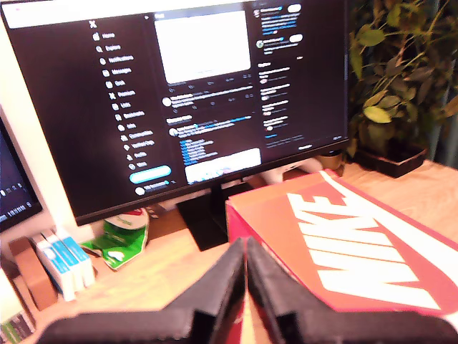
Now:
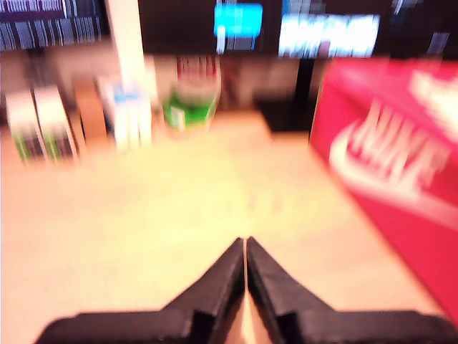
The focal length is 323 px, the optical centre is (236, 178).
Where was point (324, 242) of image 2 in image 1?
out of view
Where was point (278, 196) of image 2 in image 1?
hidden
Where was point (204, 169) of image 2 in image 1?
[149, 308]
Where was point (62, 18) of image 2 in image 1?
out of view
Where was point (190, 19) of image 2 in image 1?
[111, 188]
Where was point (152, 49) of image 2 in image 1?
[83, 217]
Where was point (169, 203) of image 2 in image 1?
out of view
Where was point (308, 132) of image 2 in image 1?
[228, 241]
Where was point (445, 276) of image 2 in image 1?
out of view
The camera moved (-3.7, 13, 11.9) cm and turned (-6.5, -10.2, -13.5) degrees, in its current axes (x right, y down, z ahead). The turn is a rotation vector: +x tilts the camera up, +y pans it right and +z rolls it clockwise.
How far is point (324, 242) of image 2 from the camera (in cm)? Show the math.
Match in image 1: out of view, so can't triangulate
Depth ≈ 32.1 cm
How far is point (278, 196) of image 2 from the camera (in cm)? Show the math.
Match in image 1: hidden, so can't triangulate
Depth ≈ 38.2 cm
